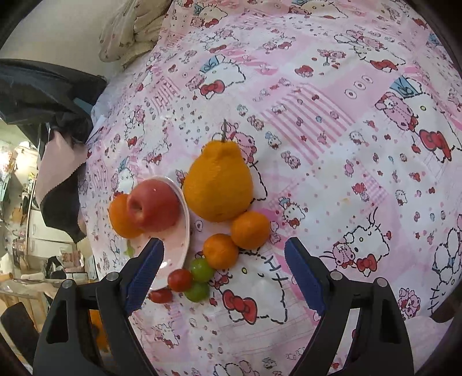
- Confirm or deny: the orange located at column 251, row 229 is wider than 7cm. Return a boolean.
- false
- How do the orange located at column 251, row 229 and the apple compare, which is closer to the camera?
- The orange is nearer the lens.
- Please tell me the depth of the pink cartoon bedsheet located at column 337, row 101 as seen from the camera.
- Its depth is about 16.9cm.
